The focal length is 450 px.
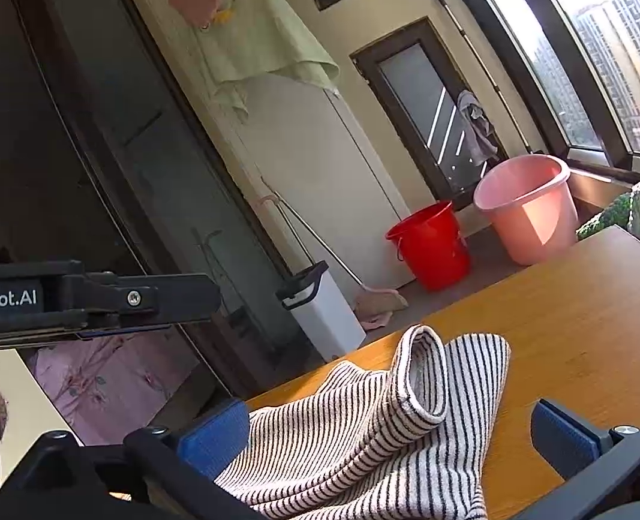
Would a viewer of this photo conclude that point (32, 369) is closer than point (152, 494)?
No

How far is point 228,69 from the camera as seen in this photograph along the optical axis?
187.2 centimetres

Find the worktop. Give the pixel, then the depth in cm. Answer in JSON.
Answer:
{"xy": [624, 334], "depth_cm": 20.0}

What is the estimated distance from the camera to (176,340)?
2.227 metres

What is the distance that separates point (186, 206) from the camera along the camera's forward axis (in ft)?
7.103

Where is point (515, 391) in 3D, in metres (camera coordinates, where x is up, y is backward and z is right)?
(-0.073, -0.222, 0.107)

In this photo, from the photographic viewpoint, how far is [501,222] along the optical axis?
5.383 feet

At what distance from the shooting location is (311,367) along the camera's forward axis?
1.940 metres

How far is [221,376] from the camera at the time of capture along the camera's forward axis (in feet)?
5.193

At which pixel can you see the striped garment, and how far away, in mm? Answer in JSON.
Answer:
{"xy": [384, 442], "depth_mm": 185}

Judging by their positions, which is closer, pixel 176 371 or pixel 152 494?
pixel 152 494

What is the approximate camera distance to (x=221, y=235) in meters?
2.260

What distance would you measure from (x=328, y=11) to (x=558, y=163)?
140.7cm

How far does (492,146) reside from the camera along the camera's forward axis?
2.080 meters

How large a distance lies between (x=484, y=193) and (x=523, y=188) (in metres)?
0.186

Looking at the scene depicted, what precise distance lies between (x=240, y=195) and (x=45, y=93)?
1191 millimetres

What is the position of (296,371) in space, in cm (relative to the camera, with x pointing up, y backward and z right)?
(-49.2, -194.4, -11.3)

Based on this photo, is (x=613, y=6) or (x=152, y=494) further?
(x=613, y=6)

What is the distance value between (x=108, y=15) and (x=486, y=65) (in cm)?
201.7
